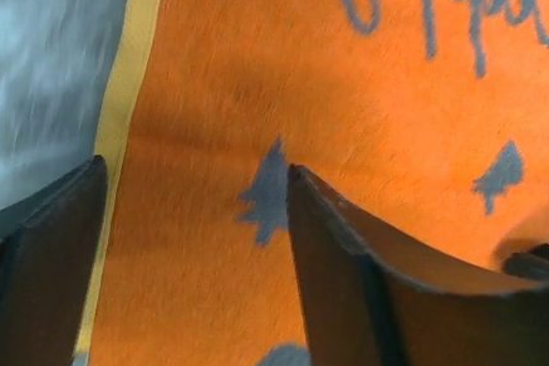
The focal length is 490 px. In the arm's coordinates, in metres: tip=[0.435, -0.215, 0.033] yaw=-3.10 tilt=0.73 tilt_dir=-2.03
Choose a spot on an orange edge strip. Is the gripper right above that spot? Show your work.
Orange edge strip: at (117, 106)
Going straight down, the gripper lands at: (178, 158)
Offset right in the image ≈ -0.019 m
Offset up in the image ≈ 0.019 m
Image right, in the arm's axes = (cos(yaw), sin(yaw)) = (cos(-3.10), sin(-3.10)) = (-0.999, -0.042)
Image up, in the arm's axes = (-sin(yaw), cos(yaw)) = (0.042, -0.999)
Move = offset right × image right + offset up × image up = -0.019 × (-0.999, -0.042) + 0.019 × (0.042, -0.999) = (0.020, -0.018) m
Target = tip + move = (0.435, -0.215) + (0.020, -0.018) = (0.455, -0.233) m
Length of the move = √(0.020² + (-0.018)²) = 0.027 m
Lined up (within 0.02 m)? 0.027 ≥ 0.02, so no
